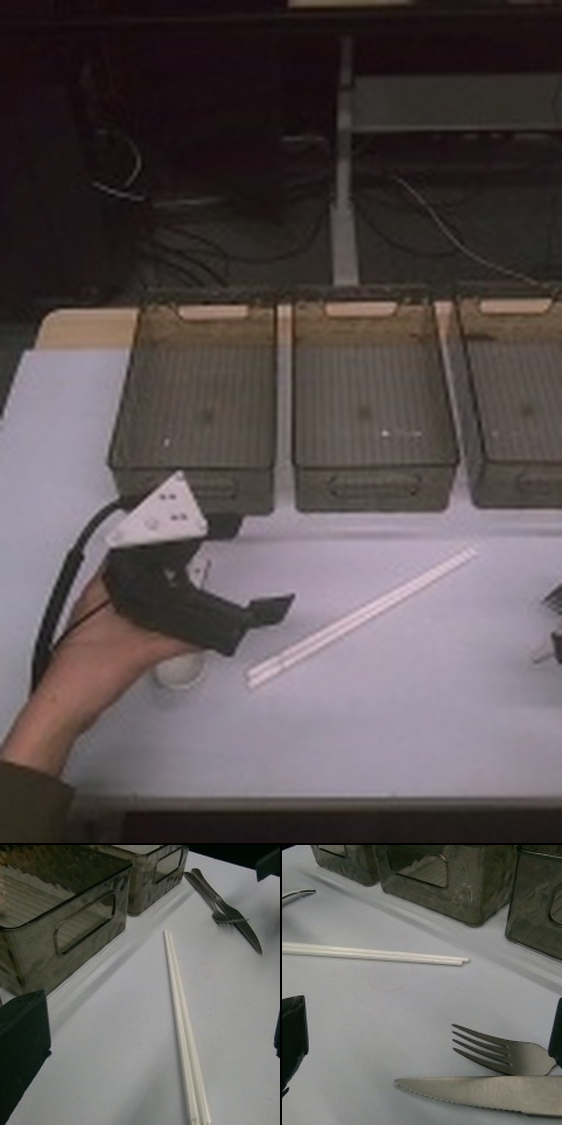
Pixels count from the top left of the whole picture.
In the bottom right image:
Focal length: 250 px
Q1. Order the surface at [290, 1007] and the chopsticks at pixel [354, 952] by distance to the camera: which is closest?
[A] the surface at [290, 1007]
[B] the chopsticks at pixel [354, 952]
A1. [A] the surface at [290, 1007]

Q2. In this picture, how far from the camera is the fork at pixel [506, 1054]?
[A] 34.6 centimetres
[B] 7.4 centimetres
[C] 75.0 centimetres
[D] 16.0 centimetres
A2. [D] 16.0 centimetres

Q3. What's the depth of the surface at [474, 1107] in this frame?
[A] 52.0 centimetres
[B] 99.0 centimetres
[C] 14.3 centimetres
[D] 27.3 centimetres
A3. [C] 14.3 centimetres

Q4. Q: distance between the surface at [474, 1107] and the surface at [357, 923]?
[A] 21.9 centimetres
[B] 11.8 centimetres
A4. [A] 21.9 centimetres

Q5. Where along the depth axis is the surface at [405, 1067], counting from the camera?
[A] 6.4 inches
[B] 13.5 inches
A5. [A] 6.4 inches

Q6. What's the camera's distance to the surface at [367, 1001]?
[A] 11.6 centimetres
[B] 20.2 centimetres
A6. [B] 20.2 centimetres

